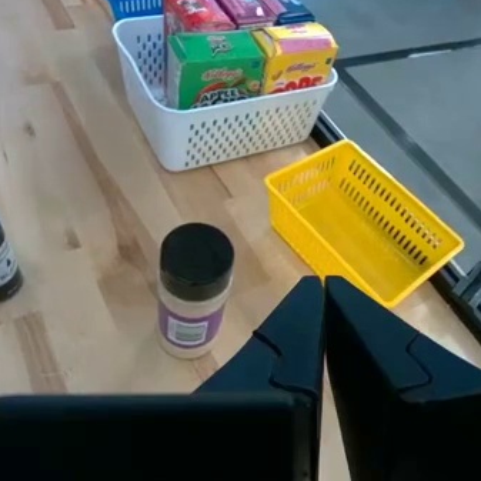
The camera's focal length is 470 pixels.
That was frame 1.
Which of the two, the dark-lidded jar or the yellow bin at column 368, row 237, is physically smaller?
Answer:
the dark-lidded jar
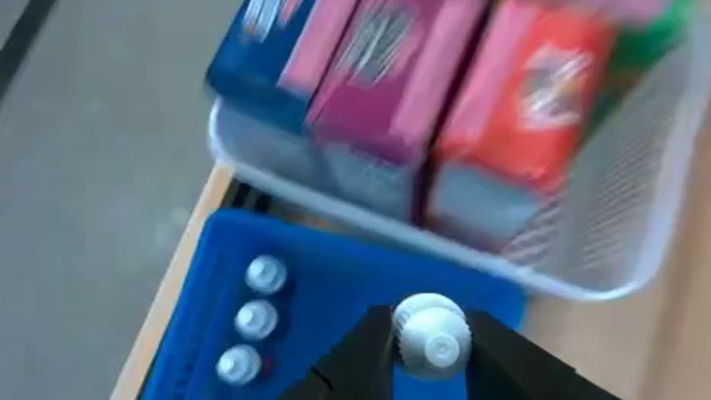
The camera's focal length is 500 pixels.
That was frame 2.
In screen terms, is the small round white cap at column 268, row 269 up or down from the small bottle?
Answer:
up
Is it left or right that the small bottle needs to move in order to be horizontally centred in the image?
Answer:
right
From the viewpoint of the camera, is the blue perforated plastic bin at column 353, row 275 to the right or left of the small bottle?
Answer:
right
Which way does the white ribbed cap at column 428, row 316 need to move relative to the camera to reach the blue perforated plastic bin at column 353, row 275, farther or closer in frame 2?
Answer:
farther
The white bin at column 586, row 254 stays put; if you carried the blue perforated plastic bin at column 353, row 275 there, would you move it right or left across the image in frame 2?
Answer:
right
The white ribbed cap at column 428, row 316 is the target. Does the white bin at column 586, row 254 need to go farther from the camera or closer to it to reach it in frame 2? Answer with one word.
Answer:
closer
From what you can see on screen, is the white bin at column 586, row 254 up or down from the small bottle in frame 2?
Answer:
up
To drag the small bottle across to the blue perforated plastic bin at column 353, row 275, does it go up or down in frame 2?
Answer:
up
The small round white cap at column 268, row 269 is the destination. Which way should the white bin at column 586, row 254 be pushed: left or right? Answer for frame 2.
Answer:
left
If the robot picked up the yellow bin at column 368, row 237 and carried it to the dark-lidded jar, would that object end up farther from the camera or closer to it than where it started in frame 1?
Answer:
closer
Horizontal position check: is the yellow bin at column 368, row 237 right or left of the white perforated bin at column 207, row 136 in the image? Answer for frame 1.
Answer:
right
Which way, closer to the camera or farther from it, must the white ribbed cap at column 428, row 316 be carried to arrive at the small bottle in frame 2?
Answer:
farther
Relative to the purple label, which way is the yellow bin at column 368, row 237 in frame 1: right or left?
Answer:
right
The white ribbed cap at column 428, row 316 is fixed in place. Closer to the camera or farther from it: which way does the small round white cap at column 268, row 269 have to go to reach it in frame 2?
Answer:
closer
